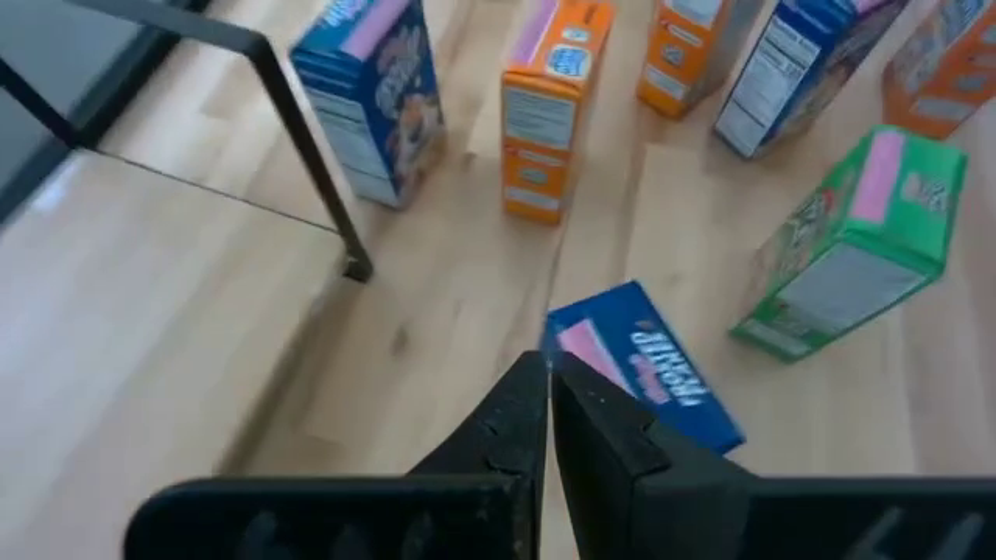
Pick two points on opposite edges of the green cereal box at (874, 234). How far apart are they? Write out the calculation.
Real span: about 13.3 cm
Edge pixels: (769, 351), (953, 148)
Apparent span = sqrt((953 - 769)^2 + (351 - 148)^2) = 274 px
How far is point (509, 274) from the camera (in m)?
0.333
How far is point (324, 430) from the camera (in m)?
0.290
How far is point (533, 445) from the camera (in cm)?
6.5
